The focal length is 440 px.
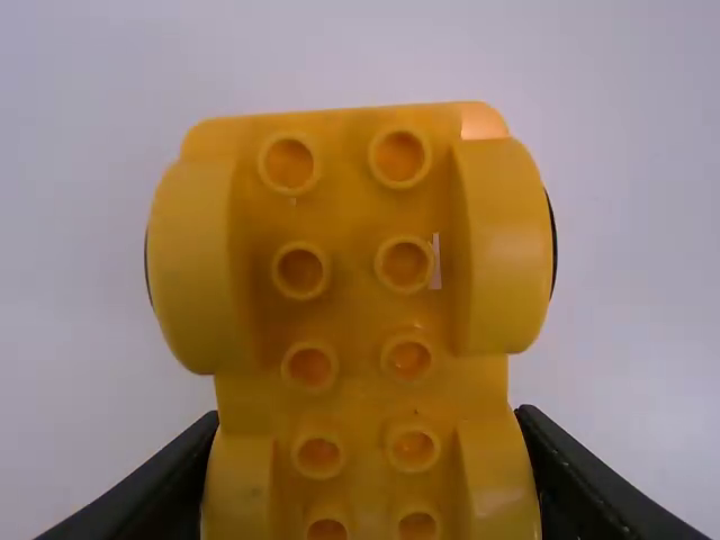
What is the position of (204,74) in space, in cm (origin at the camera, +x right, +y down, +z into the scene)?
(-5.9, -7.1, 15.4)

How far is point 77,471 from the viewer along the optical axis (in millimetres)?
172

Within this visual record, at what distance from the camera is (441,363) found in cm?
7.4

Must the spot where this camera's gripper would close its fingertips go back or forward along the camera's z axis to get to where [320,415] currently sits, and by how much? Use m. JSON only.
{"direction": "back", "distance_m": 0.020}

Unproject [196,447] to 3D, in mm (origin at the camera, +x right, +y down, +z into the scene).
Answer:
(-30, 30, 75)

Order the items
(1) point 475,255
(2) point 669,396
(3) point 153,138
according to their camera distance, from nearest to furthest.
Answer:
(1) point 475,255, (3) point 153,138, (2) point 669,396

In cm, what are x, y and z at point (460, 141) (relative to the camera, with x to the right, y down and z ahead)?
(1.4, -2.0, 6.6)

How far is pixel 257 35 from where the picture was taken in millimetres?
153

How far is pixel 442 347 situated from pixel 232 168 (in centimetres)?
4.3

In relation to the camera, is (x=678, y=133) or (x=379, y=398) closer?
(x=379, y=398)

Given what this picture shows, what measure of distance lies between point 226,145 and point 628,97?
15.6 centimetres

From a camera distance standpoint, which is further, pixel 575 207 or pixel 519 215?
pixel 575 207

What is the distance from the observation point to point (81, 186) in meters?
0.158

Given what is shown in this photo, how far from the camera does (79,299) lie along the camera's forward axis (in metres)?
0.163

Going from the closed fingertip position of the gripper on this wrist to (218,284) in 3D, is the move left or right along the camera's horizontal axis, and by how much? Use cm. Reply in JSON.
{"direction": "left", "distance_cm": 2.1}

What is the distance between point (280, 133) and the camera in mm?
65

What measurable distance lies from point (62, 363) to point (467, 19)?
0.648ft

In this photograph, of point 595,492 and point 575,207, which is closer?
point 595,492

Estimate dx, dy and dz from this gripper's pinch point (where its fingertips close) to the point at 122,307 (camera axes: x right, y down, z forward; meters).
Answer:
(-0.094, -0.022, 0.070)

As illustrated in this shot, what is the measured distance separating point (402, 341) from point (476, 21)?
0.137m

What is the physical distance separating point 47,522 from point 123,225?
12.4cm

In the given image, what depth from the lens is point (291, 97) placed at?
157 millimetres

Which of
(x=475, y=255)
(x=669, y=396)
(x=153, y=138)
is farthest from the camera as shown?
(x=669, y=396)

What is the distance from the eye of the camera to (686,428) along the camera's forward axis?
7.10 inches

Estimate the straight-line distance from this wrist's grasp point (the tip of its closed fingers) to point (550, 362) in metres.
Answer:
0.107

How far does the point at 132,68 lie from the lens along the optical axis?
15.3 centimetres

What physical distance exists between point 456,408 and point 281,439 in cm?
3.1
